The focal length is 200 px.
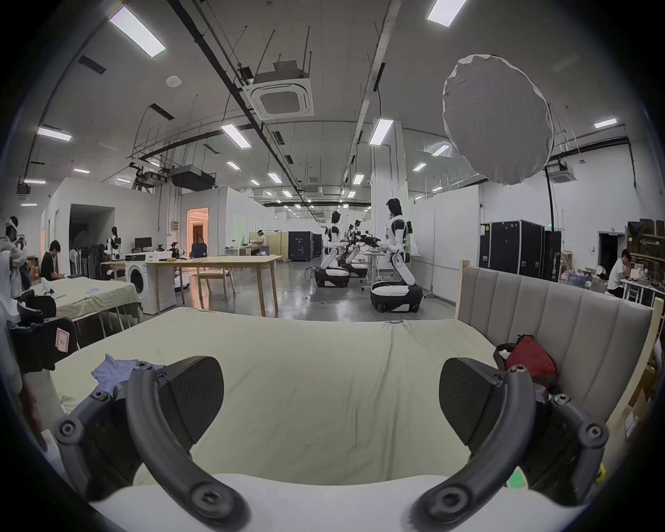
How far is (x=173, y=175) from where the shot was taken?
4700 millimetres

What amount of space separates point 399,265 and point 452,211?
1247mm

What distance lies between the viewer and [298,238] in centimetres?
815.4

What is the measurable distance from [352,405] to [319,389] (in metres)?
0.123

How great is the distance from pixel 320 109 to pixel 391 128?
2428mm

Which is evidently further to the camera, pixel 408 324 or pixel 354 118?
pixel 354 118

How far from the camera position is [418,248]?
3550 mm

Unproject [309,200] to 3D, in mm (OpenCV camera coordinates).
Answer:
(-1030, -2935, 8429)

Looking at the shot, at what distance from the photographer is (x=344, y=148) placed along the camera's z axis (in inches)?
273.33

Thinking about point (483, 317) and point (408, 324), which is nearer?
point (483, 317)

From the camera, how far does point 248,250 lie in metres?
7.017

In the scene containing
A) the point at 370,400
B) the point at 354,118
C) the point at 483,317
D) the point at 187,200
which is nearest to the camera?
the point at 370,400

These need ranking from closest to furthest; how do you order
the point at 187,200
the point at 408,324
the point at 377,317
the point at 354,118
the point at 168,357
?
the point at 168,357
the point at 408,324
the point at 377,317
the point at 354,118
the point at 187,200

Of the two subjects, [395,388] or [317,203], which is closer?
[395,388]

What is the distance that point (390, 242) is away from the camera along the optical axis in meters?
2.539

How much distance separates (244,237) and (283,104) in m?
6.157

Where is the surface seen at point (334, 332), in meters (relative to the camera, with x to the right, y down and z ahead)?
(0.008, 0.346, 0.997)

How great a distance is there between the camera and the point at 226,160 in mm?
7163

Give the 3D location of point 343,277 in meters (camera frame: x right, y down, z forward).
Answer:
(0.218, 0.230, 3.923)

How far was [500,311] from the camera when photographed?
0.674 meters

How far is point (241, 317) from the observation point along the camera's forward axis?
1.141 m

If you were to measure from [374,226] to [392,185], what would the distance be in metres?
1.458

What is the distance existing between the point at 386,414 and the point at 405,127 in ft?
24.637
